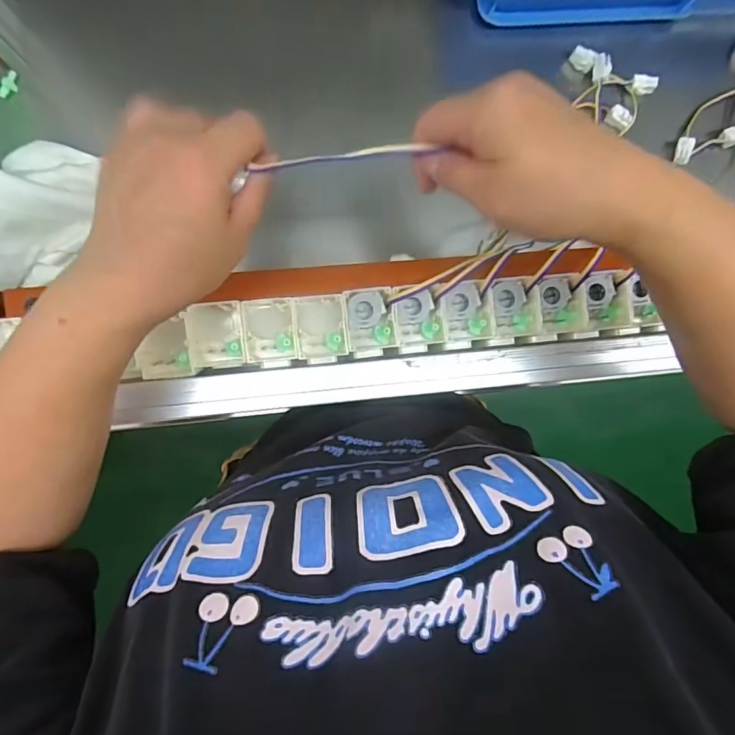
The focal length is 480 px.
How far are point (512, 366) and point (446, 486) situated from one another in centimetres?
16.8

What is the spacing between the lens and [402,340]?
0.349 meters

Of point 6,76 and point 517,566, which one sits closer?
point 517,566

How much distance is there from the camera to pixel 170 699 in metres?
0.166

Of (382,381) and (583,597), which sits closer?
(583,597)

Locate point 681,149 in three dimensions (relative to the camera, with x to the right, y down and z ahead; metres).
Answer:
(0.327, -0.228, 0.498)

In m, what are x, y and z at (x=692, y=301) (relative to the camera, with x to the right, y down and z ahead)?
(0.154, -0.031, 0.226)

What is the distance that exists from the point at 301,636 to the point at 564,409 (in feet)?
3.863

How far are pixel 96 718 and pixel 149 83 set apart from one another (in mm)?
685

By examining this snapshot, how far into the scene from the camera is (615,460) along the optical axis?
1.223 m

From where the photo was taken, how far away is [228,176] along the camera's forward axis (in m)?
0.221

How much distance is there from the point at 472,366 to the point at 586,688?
23.1 centimetres

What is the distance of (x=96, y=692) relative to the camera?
180 millimetres

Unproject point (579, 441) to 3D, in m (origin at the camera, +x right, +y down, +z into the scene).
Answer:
(0.561, 0.196, 1.265)

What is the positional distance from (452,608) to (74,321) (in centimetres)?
20.4

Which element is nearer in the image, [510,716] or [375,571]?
[510,716]

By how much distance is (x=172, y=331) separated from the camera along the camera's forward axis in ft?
1.073

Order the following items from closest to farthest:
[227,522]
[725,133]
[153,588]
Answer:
[153,588]
[227,522]
[725,133]

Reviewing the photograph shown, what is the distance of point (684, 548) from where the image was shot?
0.716ft

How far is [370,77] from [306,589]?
0.734 m

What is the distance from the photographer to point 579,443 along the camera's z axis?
1266 millimetres

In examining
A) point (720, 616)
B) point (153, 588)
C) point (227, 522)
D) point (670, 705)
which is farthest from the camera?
point (227, 522)

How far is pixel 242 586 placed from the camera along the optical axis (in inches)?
7.93
